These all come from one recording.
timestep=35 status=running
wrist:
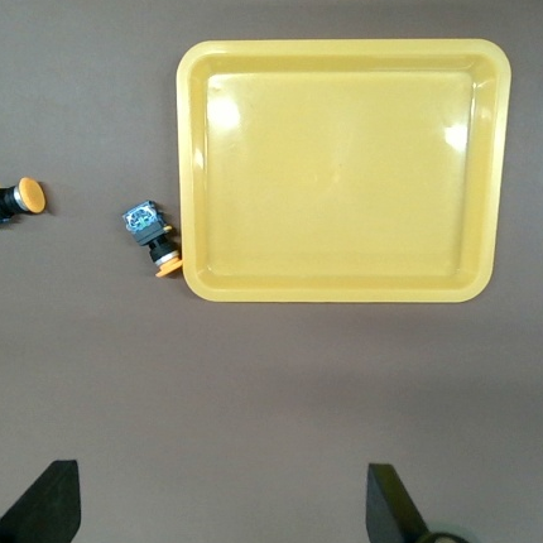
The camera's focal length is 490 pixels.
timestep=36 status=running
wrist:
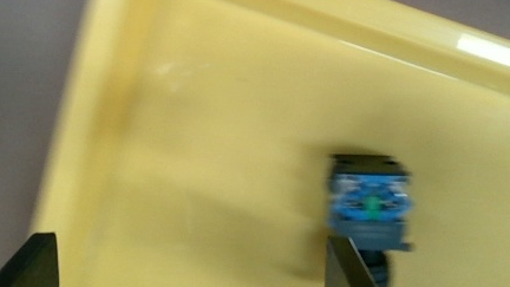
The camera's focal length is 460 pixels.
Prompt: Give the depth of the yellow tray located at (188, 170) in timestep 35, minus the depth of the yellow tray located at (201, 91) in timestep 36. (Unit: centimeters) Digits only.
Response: 27.0

